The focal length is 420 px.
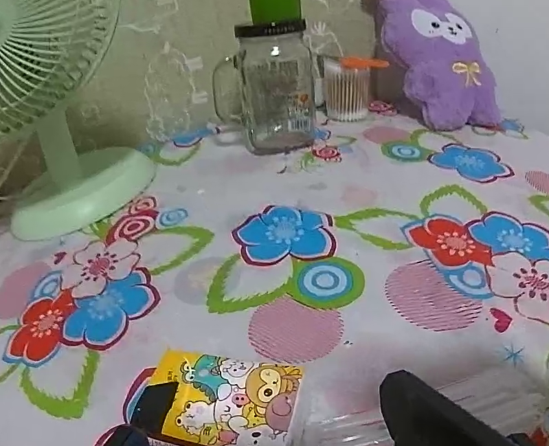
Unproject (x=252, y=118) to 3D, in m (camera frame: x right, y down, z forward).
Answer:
(-0.024, -0.109, 0.429)

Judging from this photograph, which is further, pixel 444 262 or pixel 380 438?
pixel 444 262

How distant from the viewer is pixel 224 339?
0.230 m

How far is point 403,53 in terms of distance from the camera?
48.5 centimetres

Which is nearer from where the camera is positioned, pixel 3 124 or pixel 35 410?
pixel 35 410

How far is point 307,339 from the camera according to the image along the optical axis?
0.731 feet

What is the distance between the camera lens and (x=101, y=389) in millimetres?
209

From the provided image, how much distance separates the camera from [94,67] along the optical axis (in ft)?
1.027

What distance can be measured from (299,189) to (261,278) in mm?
123

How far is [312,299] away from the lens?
0.820ft

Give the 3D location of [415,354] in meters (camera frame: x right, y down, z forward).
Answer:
(0.073, 0.067, 0.203)

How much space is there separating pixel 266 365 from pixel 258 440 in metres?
0.037

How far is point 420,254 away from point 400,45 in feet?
1.077

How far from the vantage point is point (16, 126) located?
29.4 centimetres

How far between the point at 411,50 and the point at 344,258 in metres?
0.332

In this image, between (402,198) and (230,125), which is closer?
(402,198)

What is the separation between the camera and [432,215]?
31.5 cm

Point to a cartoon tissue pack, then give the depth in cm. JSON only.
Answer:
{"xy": [232, 415], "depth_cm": 16.4}
